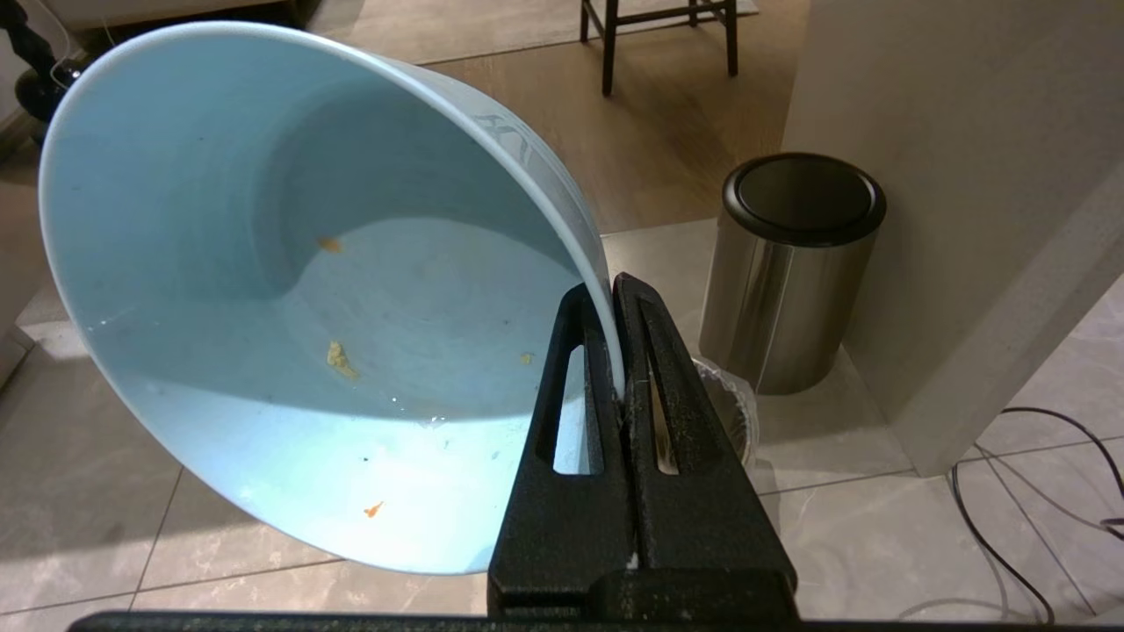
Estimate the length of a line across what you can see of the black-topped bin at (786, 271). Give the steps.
Real size ~ 19.9 cm
Opposite edges: (715, 247), (856, 296)
Size in pixels = sqrt((856 - 715)**2 + (296 - 247)**2) = 149 px
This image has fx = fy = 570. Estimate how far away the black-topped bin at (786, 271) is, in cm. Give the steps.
Distance from the camera = focal length * real size / size in pixels = 570 * 19.9 / 149 = 76.1 cm
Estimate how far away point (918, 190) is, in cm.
69.0
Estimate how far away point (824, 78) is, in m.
0.863
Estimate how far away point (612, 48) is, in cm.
155.1
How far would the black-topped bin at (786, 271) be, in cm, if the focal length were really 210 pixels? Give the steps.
Distance from the camera = focal length * real size / size in pixels = 210 * 19.9 / 149 = 28.0 cm
